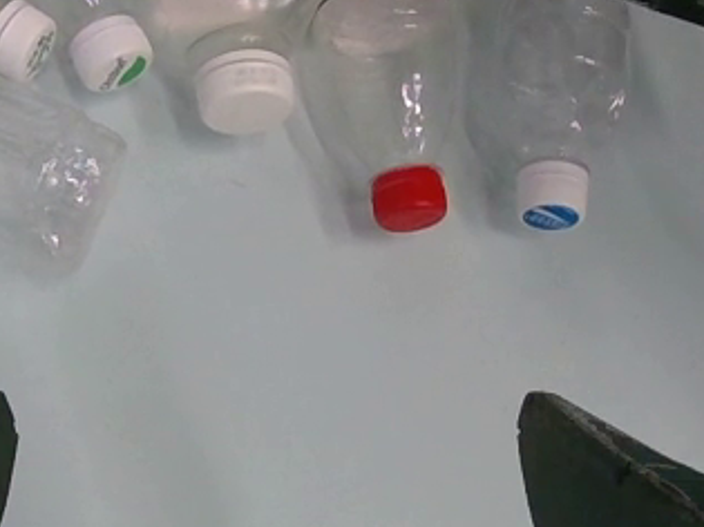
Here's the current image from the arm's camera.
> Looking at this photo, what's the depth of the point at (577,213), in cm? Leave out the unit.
39.7
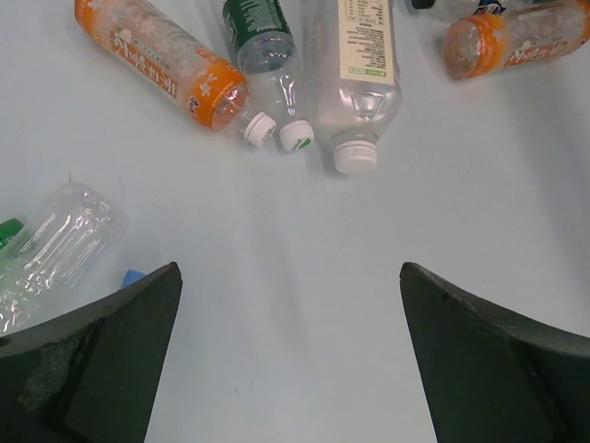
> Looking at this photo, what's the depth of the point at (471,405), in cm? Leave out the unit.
8.7
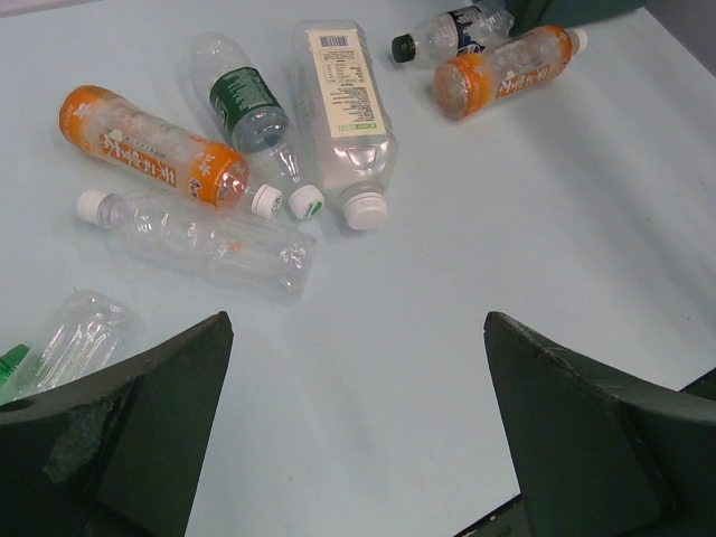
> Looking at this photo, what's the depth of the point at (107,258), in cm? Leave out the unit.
40.0
